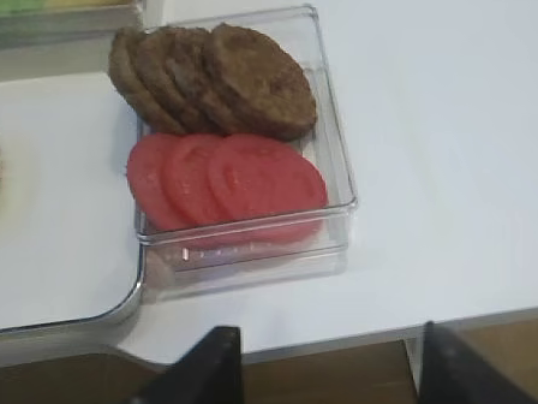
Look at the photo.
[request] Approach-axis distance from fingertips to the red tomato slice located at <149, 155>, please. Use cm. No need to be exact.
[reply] 25
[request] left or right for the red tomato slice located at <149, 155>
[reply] left
